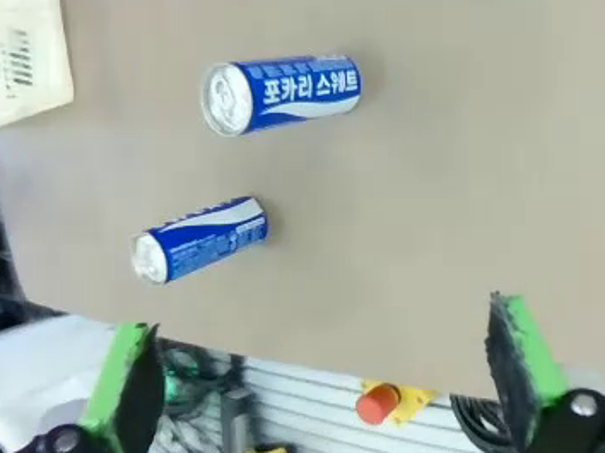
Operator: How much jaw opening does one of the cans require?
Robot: Roughly 0.051 m
